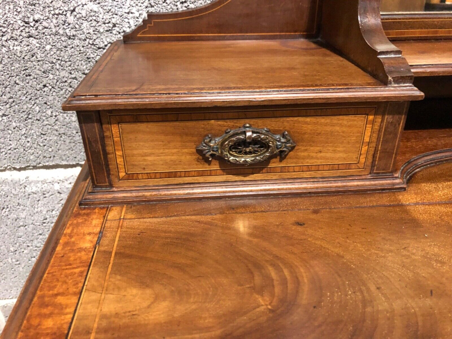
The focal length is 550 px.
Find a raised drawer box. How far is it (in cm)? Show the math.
Pixel: (186, 131)
Edges: (107, 149), (376, 138)
Span in pixels = √((376 - 107)² + (149 - 138)²) = 269 px
Physical span ≈ 25.5 cm
Distance from the camera = focal length · physical span / span in pixels = 550 · 25.5 / 269 = 52.1 cm
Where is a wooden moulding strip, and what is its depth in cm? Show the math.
Pixel: (244, 98)
Edges: (63, 106), (421, 93)
Span in pixels = √((421 - 63)² + (106 - 93)²) = 358 px
Physical span ≈ 31.6 cm
Distance from the camera = focal length · physical span / span in pixels = 550 · 31.6 / 358 = 48.5 cm
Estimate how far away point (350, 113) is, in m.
0.517
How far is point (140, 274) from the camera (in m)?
0.457
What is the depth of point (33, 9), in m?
0.684
